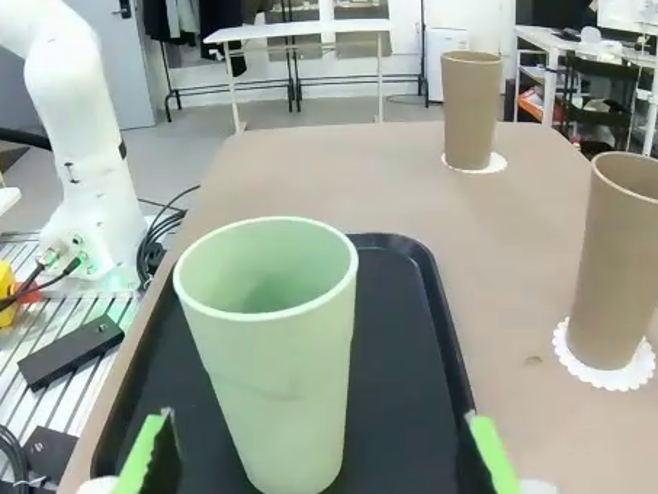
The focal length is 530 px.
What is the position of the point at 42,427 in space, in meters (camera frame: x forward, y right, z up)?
(0.509, -0.328, -0.207)

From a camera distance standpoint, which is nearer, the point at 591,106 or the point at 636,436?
the point at 636,436

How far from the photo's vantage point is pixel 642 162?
35.4 centimetres

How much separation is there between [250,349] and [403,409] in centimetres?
18.5

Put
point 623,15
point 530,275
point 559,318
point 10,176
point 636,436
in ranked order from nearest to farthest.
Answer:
point 636,436
point 559,318
point 530,275
point 623,15
point 10,176

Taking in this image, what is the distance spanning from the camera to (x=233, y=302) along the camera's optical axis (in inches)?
11.16

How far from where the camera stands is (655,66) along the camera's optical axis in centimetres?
233.6

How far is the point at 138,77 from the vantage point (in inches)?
142.18

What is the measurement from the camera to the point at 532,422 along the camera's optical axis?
345 mm

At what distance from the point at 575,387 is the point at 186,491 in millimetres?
300

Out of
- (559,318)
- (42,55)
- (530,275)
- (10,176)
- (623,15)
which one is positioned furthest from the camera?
(10,176)

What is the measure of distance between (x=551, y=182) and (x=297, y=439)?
1.862 feet

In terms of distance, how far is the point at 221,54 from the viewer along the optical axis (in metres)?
3.724

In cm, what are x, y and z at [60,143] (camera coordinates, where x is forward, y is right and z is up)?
(67.7, -38.8, 15.7)

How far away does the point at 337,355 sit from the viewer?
9.53 inches

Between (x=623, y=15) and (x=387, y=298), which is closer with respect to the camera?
(x=387, y=298)

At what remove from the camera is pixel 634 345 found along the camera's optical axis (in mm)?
366

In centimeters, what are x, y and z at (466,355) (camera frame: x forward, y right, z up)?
(41.1, 11.4, -8.8)

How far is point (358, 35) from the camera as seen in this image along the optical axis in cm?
372.9

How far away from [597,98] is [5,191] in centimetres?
287.8

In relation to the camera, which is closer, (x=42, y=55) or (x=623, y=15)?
(x=42, y=55)

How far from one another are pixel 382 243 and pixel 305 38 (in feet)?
11.638

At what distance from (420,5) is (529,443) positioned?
3.946m
